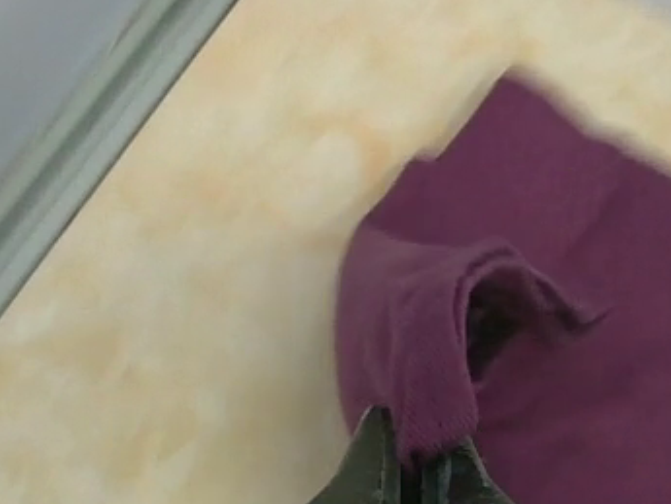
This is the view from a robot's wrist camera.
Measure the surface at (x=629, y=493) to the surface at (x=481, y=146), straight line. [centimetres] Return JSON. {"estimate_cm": 16.6}
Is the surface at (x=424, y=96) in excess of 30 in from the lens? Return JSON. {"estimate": false}
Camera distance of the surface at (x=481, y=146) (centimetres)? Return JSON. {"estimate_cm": 38.4}
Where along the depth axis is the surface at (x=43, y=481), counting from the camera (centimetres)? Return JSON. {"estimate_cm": 30.9}
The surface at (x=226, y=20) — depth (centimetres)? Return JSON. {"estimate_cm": 41.6}
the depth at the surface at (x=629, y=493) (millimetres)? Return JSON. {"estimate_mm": 306}
